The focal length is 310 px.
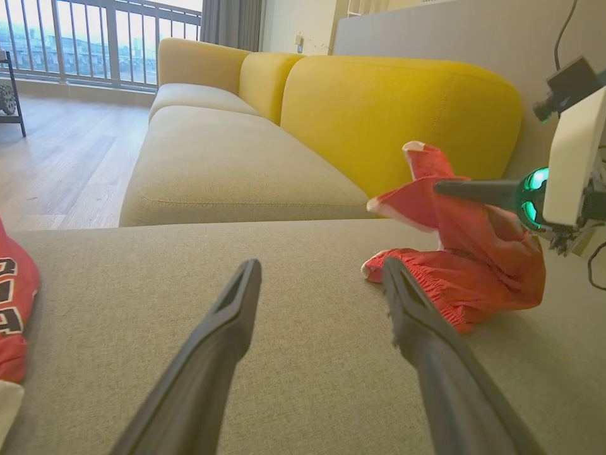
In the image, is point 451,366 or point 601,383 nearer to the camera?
point 451,366

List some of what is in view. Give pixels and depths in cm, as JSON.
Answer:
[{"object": "shorts", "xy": [470, 265], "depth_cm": 29.9}]

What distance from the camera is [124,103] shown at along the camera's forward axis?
10.937 ft

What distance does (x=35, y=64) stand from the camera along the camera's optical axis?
10.218 feet

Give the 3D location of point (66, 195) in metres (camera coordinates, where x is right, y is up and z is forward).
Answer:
(-0.973, 0.131, 1.303)

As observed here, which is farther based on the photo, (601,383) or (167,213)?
(167,213)

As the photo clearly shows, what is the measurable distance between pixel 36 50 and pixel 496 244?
4.311 meters

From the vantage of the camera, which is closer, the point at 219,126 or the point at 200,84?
the point at 219,126

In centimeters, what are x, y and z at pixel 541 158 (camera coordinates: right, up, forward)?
(58.1, 16.8, 71.6)

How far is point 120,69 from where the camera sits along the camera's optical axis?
3357mm

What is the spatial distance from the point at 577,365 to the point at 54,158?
215.4 cm

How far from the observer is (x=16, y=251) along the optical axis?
287 millimetres

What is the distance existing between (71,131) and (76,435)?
2.565 meters

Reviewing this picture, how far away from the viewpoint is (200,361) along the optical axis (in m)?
0.067

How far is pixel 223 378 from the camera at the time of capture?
0.071 m

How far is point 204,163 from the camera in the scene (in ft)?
2.382

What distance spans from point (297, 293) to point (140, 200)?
1.416ft

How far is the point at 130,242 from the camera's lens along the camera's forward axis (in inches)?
14.63
